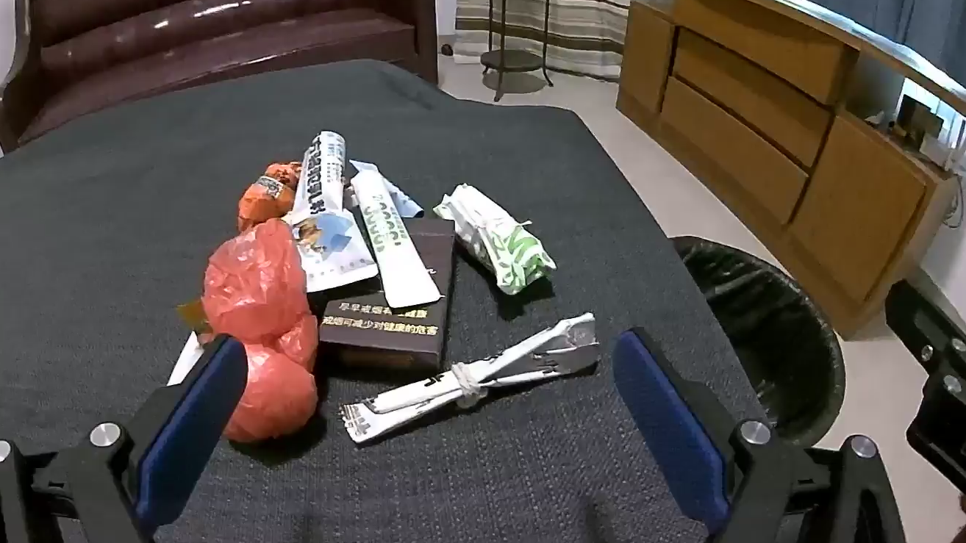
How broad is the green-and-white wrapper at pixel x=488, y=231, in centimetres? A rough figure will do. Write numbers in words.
three centimetres

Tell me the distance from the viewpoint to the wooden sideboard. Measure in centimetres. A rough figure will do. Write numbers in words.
one hundred two centimetres

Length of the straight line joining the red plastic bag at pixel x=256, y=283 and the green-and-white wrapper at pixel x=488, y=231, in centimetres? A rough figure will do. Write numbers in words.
twelve centimetres

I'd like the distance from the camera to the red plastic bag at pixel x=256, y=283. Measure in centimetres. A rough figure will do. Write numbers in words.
seventeen centimetres

